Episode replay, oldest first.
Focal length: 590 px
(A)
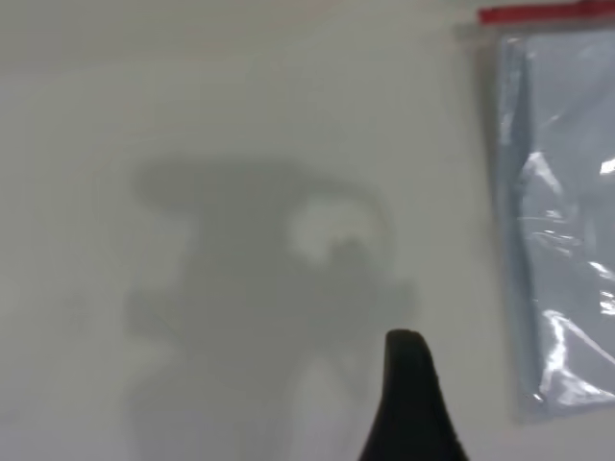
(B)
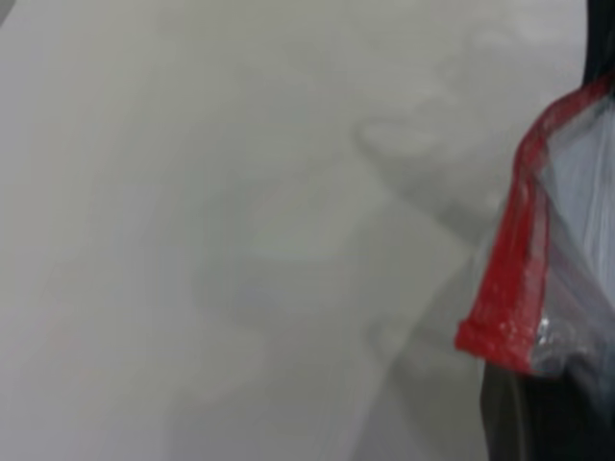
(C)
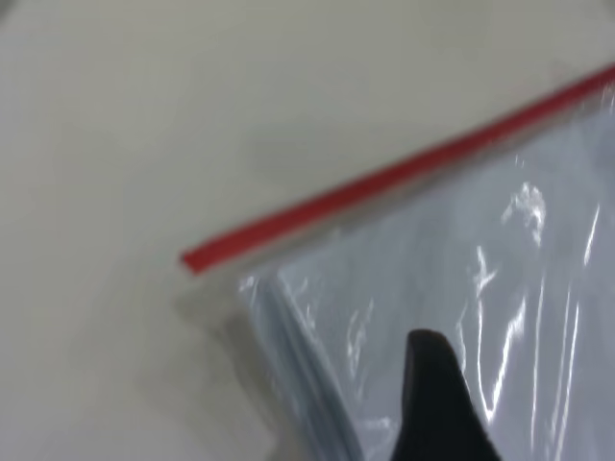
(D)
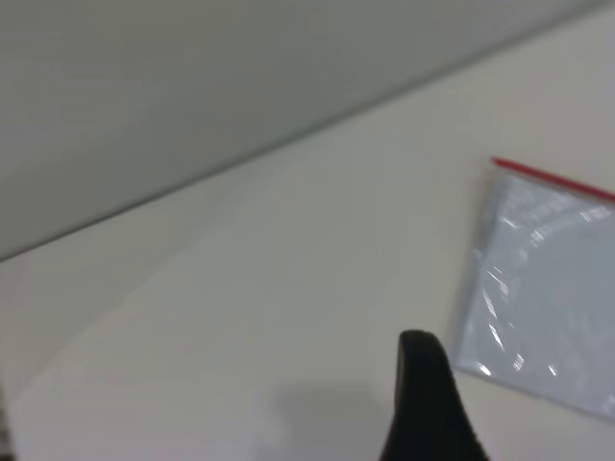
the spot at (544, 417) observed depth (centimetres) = 58.4
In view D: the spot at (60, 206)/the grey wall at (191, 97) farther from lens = spot at (60, 206)
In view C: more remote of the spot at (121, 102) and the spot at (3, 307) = spot at (121, 102)
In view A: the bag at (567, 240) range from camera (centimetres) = 32.4
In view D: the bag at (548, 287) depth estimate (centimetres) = 61.9
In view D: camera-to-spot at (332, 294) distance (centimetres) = 63.4
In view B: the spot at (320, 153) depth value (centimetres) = 32.7
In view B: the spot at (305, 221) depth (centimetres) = 29.5
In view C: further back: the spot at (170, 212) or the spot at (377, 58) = spot at (377, 58)
